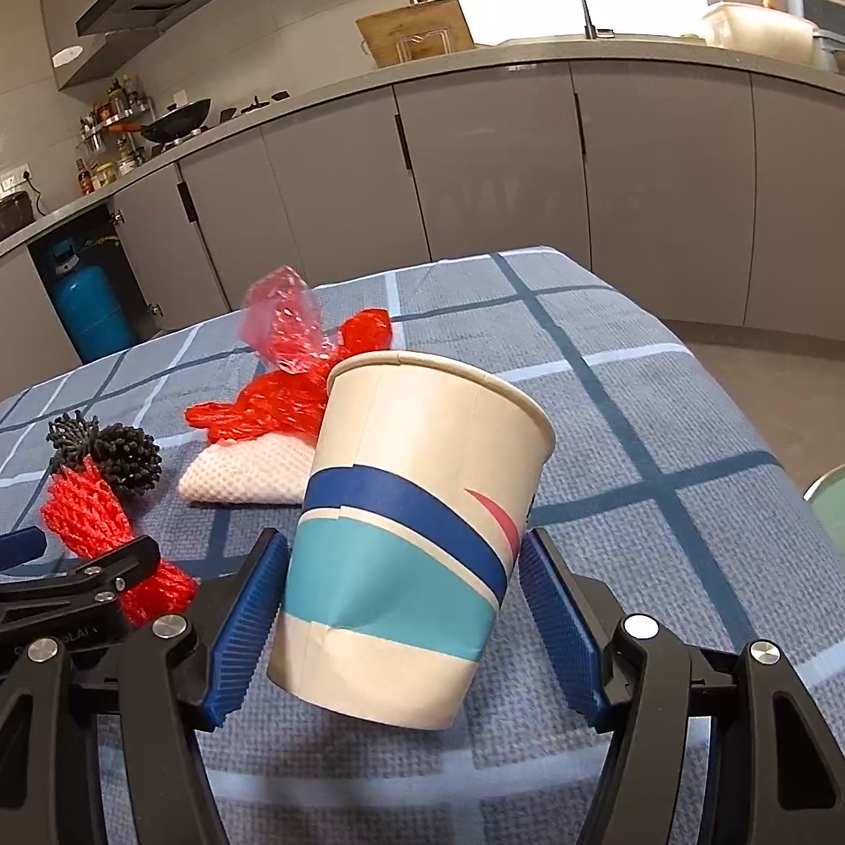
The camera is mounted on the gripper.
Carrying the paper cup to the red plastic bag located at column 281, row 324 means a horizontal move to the left in the frame.
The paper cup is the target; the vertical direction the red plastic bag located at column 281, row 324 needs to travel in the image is down.
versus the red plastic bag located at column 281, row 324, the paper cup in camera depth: closer
